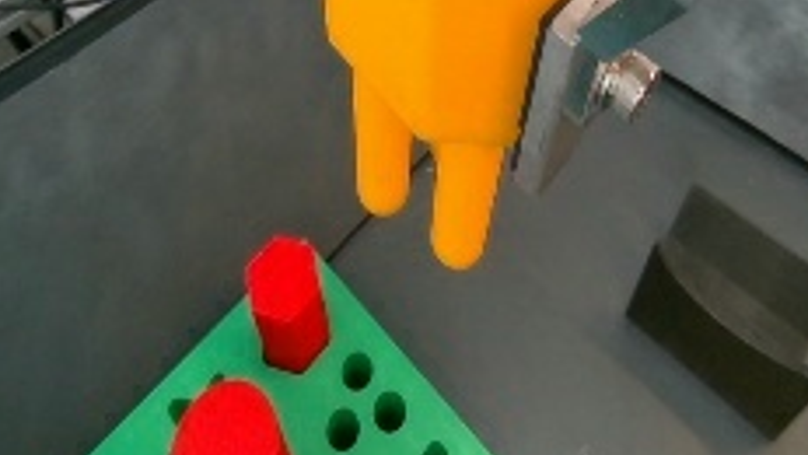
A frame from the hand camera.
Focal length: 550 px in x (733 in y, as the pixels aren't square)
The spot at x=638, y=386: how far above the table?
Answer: It's 0 millimetres up.
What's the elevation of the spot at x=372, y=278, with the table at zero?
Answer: It's 0 millimetres up.
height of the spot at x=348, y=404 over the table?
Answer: It's 50 millimetres up.
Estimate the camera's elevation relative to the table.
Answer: The camera is at 399 millimetres.
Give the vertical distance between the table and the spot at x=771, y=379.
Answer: It's 44 millimetres up.
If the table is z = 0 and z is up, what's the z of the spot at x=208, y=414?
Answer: Its height is 150 millimetres.
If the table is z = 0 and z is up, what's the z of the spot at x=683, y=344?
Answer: Its height is 16 millimetres.
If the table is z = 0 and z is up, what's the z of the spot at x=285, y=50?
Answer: Its height is 108 millimetres.
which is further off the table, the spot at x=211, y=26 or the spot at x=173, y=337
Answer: It's the spot at x=211, y=26.
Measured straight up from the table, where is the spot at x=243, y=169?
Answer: It's 75 millimetres up.
